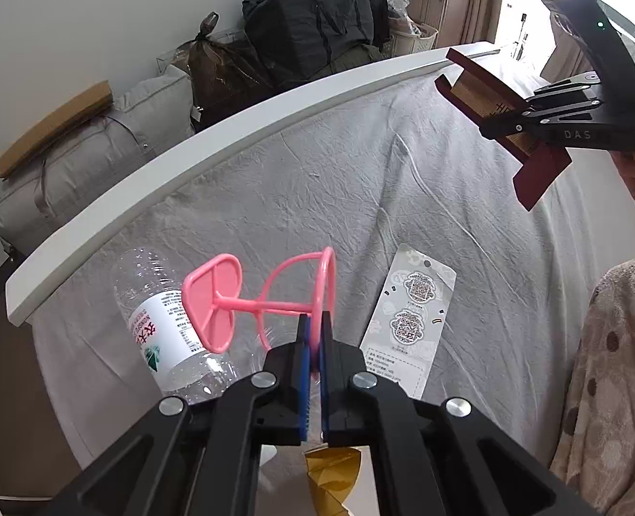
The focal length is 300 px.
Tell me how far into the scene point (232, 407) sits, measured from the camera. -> Roughly 6.8 centimeters.
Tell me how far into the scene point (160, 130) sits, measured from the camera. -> Roughly 63.3 centimeters.
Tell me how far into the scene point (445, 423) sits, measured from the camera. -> Roughly 6.1 centimeters.
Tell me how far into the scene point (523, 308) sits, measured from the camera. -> Roughly 26.4 centimeters.
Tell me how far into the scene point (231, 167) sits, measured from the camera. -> Roughly 34.7 centimeters.
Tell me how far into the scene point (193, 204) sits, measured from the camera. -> Roughly 31.9 centimeters.
